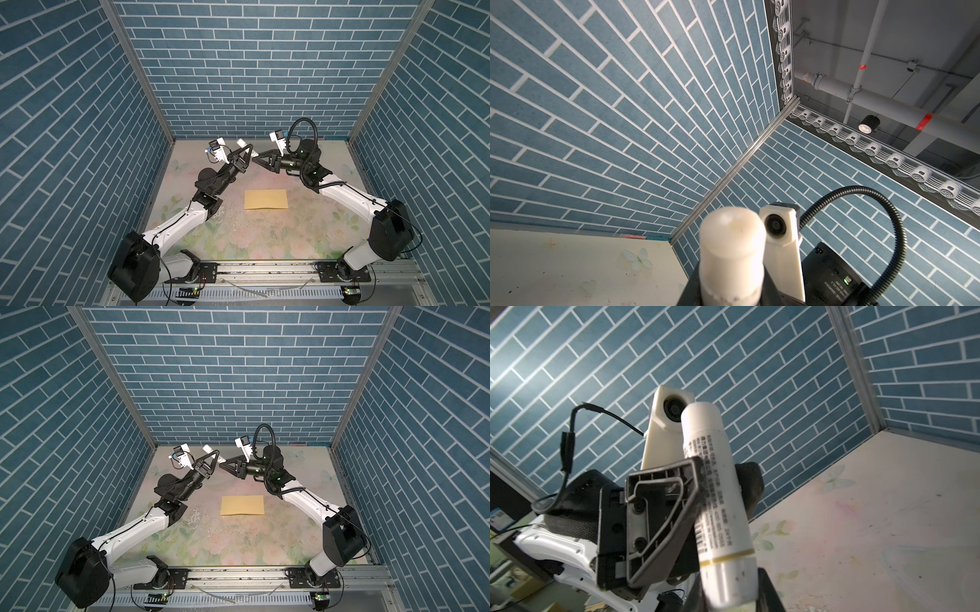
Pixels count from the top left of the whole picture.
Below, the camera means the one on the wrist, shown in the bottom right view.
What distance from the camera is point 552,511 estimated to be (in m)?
0.180

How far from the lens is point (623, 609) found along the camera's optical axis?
366mm

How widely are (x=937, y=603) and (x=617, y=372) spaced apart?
2.615ft

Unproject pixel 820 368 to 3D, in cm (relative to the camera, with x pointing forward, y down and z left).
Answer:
(62.8, -26.1, -26.4)

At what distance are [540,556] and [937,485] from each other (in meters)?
0.752

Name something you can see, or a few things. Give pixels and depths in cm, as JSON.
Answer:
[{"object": "white glue stick", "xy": [717, 478], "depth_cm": 9.0}]

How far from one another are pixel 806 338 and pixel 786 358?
0.245 feet

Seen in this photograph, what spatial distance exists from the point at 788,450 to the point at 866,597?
0.432 metres

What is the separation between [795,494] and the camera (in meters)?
0.658

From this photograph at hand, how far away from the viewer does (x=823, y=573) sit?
16.36 inches

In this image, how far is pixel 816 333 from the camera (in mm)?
599

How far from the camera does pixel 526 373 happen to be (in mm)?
514

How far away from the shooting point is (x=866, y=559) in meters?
0.391

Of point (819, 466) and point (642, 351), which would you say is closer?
point (642, 351)

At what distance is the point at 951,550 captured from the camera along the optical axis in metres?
0.331

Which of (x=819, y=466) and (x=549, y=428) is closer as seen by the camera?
(x=549, y=428)

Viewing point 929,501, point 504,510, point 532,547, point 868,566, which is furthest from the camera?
point 504,510

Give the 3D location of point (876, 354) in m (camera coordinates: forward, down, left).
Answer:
(0.564, -0.269, -0.389)
